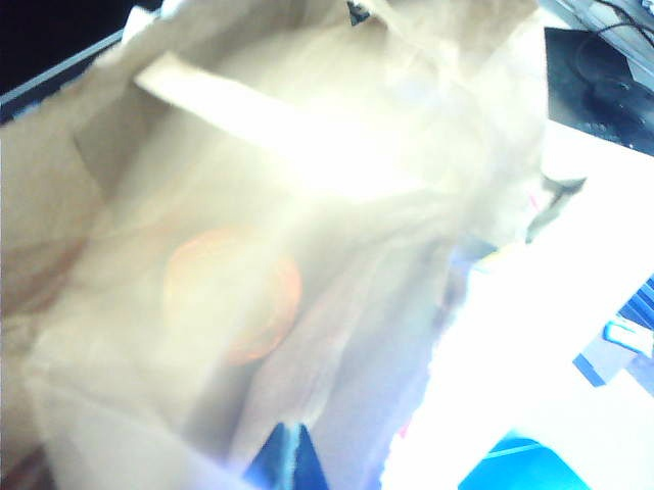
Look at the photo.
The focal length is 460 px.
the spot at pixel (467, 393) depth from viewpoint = 16 inches
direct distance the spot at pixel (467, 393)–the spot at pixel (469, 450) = 2 inches
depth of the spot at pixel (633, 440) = 45 inches
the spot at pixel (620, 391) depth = 47 inches
